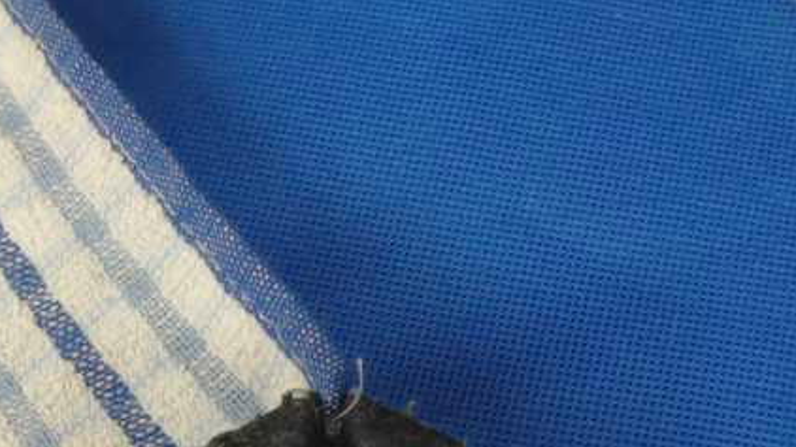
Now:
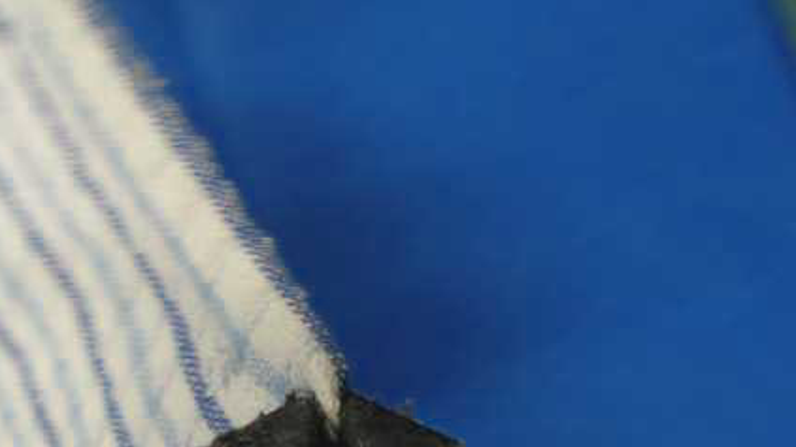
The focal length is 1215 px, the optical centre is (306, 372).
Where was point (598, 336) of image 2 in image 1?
[312, 66]
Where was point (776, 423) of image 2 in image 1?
[595, 129]
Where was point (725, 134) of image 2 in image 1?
out of view
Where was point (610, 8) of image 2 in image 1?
out of view
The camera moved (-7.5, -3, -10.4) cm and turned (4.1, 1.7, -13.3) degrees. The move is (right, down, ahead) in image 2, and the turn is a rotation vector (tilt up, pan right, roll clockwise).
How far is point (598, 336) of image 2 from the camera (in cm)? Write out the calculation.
Match in image 1: (312, 66)
Lens distortion: small
With the camera's turn undone = (312, 66) rotated by (-4.1, -1.7, 13.3) degrees = (336, 162)
Parallax in x = 336 - 598 = -262 px
Pixels from centre = 336 - 306 = 30 px
Depth = (focal length * move right - pixels from centre * move ahead) / parallax = (1215 * (-7.5) - 30 * (-10.4)) / (-262) = (-9112.5 - (-312)) / (-262) = -8800.5 / (-262) = 33.6 cm
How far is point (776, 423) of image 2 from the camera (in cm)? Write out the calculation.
Match in image 1: (595, 129)
Lens distortion: small
With the camera's turn undone = (595, 129) rotated by (-4.1, -1.7, 13.3) degrees = (592, 286)
Parallax in x = 592 - 776 = -184 px
Pixels from centre = 592 - 306 = 286 px
Depth = (focal length * move right - pixels from centre * move ahead) / parallax = (1215 * (-7.5) - 286 * (-10.4)) / (-184) = (-9112.5 - (-2974.4)) / (-184) = -6138.1 / (-184) = 33.4 cm
